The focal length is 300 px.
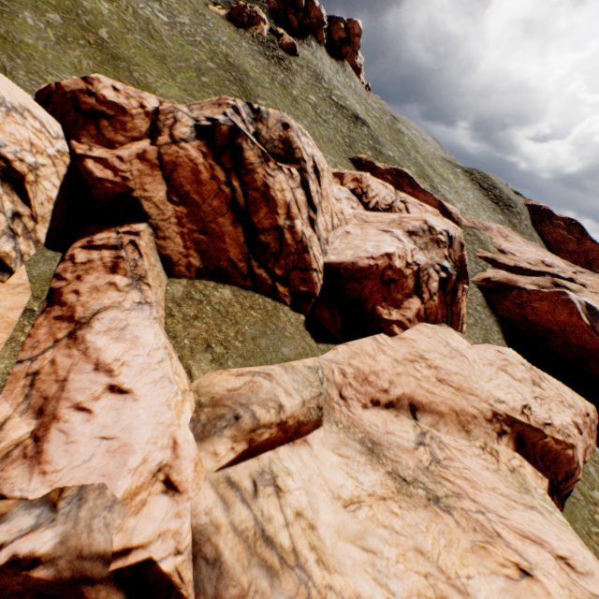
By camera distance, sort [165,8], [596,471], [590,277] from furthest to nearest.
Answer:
[590,277], [165,8], [596,471]

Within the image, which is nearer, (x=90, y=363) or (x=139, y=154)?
(x=90, y=363)

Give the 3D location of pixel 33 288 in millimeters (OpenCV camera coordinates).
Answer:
(-10446, -422, 11750)

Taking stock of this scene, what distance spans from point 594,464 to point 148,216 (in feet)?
115

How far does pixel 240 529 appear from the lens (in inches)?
325

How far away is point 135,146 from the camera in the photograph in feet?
47.9

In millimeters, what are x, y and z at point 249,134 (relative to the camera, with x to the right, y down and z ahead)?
(-2860, -9437, 17109)

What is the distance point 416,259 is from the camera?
21094 millimetres

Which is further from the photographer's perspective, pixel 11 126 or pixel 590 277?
pixel 590 277

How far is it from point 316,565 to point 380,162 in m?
46.9

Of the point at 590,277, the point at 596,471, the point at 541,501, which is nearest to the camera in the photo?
the point at 541,501

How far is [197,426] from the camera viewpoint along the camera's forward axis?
9.64 m

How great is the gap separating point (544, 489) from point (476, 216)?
45.8 m

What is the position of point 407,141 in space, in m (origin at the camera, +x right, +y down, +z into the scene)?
(21.08, -30.75, 58.41)

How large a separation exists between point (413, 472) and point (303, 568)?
20.2 ft

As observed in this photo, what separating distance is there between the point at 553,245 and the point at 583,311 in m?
46.4

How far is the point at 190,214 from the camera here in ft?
50.5

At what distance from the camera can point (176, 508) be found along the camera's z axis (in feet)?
25.6

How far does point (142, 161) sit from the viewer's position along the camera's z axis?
14383 mm

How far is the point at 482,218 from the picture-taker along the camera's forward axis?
52.9 metres

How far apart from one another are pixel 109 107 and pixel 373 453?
67.7 feet

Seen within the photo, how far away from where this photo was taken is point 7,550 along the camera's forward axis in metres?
6.10

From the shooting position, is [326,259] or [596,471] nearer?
[326,259]
